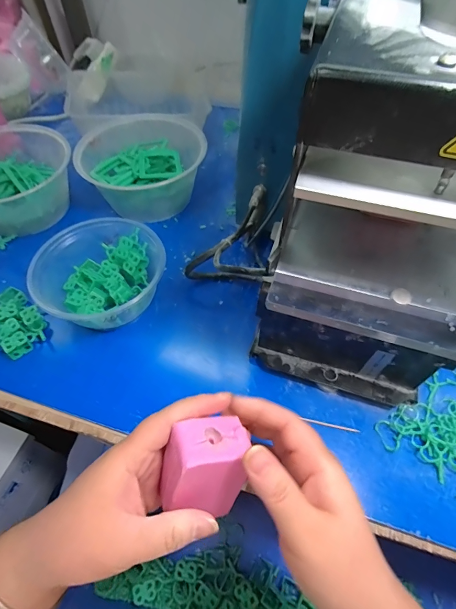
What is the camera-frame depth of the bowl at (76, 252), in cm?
38.1
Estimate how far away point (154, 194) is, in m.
0.45
